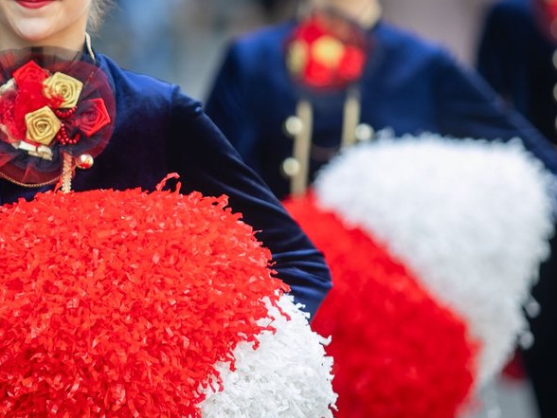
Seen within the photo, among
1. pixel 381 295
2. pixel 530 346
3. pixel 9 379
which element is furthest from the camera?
pixel 530 346

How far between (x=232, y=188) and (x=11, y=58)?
1.64 feet

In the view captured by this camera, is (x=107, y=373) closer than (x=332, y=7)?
Yes

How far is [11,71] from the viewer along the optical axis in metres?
5.64

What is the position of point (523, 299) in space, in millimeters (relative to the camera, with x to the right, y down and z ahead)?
(589, 219, 8048)

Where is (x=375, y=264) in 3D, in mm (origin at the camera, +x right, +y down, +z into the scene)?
(219, 126, 7544)

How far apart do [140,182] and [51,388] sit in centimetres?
92

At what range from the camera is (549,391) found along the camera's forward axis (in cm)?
1015

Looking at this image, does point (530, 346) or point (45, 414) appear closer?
point (45, 414)

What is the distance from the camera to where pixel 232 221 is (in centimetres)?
549

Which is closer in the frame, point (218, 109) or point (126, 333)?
point (126, 333)

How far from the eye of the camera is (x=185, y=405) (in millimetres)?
5001

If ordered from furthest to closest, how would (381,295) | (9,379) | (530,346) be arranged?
(530,346) → (381,295) → (9,379)

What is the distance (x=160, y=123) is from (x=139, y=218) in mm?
529

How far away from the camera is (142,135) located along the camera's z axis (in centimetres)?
572

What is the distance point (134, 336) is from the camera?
497 cm

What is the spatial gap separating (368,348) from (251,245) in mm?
1920

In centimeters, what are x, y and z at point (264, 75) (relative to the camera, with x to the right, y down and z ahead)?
(-4, -34, 854)

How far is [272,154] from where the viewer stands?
27.8 feet

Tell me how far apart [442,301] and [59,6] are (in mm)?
2318

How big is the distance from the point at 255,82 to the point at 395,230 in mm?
968

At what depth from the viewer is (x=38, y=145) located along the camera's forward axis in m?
5.56

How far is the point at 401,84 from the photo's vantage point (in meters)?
8.48
